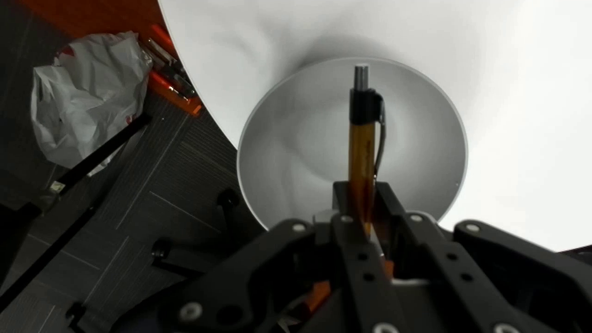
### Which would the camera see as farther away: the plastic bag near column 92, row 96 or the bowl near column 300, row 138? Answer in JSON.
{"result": "plastic bag"}

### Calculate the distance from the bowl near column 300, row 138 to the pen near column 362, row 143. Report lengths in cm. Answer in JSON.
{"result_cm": 16.8}

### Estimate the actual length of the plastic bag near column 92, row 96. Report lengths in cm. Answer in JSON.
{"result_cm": 33.8}

